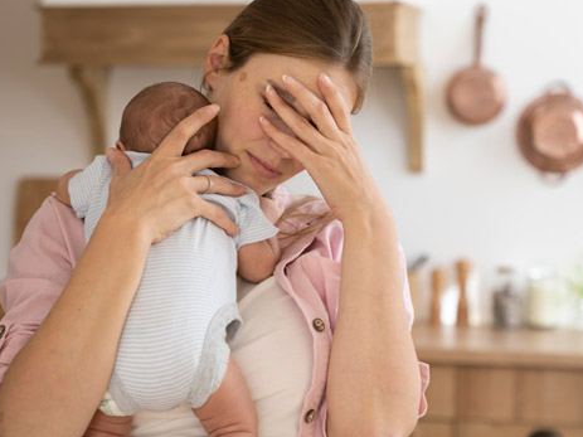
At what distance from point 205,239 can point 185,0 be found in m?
1.85

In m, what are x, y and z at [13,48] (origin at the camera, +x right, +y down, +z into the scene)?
(-0.98, -0.60, 3.41)

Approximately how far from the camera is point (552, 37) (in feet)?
10.2

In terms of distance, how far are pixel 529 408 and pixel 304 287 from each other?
1.59m

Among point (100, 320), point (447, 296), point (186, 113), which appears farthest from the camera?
point (447, 296)

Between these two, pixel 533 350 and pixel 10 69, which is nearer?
pixel 533 350

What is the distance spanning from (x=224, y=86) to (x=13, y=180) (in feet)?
7.88

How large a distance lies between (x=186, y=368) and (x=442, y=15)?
2342 mm

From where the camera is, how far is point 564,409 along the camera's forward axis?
8.50 ft

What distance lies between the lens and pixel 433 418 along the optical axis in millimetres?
2654

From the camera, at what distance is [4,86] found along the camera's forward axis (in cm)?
342

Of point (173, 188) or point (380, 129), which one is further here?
point (380, 129)

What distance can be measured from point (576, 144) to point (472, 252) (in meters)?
0.49

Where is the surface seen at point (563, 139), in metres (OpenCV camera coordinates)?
(0.88, -0.26, 3.05)

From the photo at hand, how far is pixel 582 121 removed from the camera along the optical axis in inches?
120

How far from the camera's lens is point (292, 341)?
3.89 feet

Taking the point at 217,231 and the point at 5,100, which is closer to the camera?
the point at 217,231

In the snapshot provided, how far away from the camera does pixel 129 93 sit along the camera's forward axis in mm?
3330

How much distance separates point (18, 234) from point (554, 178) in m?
1.87

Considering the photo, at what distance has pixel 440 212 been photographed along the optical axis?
3.18 meters

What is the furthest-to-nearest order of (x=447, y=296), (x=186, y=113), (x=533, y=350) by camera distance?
1. (x=447, y=296)
2. (x=533, y=350)
3. (x=186, y=113)

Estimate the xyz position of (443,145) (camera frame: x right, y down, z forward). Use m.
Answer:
(0.51, -0.24, 3.17)

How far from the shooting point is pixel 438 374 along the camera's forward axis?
8.67 ft
